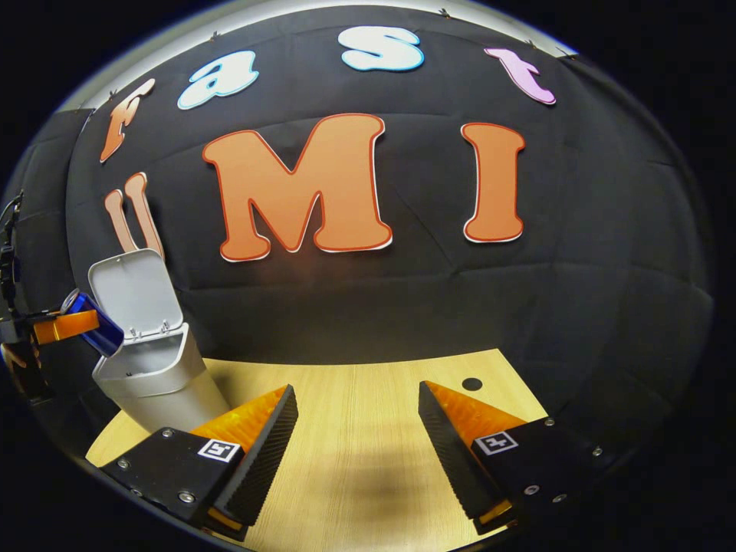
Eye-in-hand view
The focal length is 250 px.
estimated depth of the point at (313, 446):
39 cm
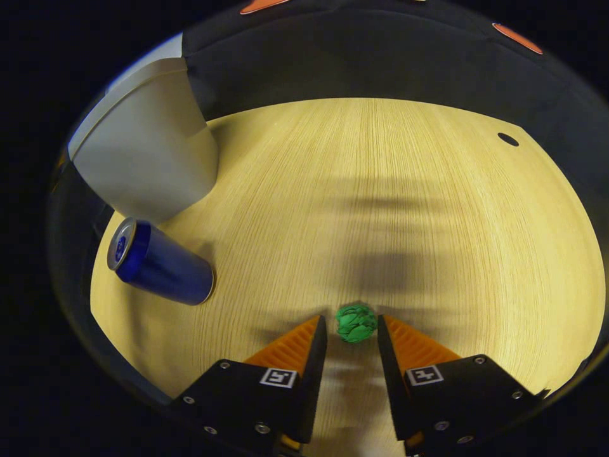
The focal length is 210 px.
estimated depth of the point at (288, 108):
42 cm
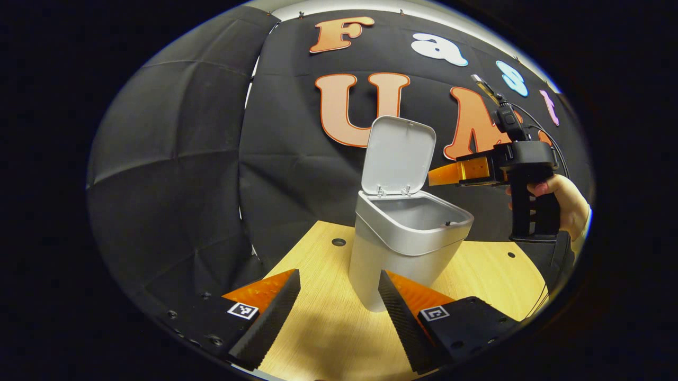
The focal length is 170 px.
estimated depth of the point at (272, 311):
7 cm
